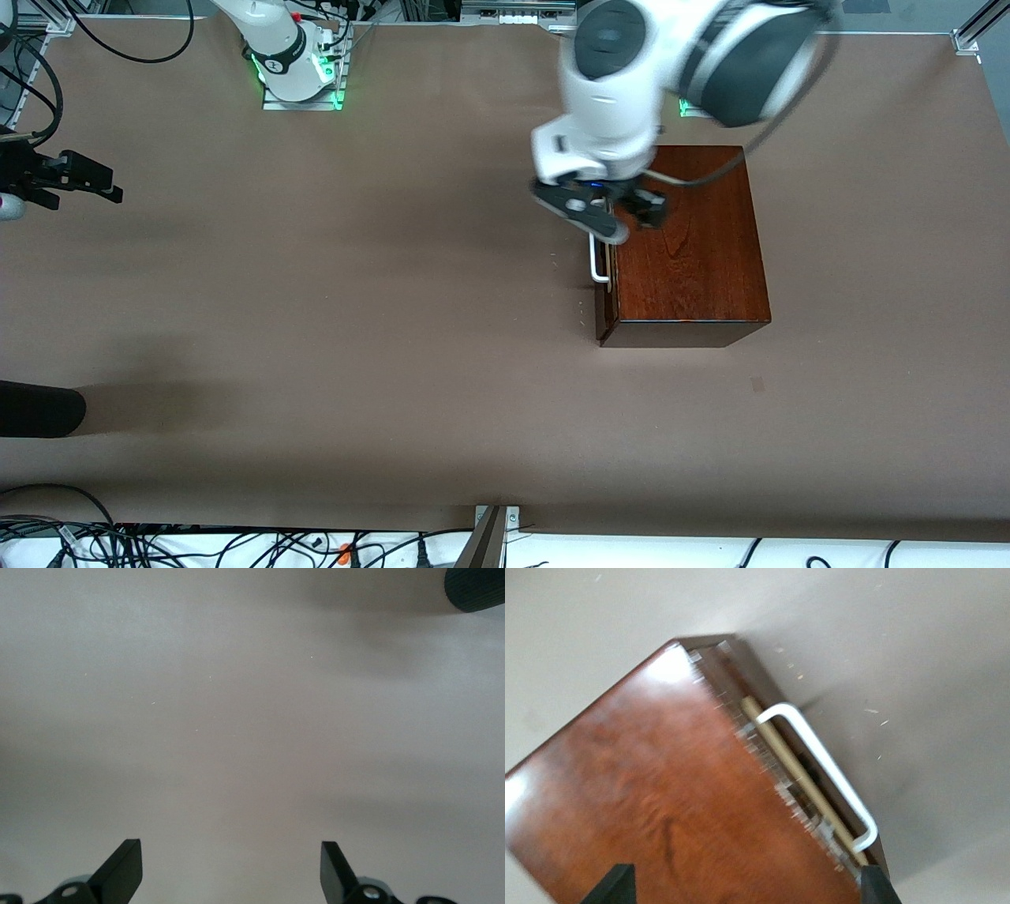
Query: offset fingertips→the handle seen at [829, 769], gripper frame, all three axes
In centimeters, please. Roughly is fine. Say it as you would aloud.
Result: six centimetres to the right; one centimetre up; nineteen centimetres forward
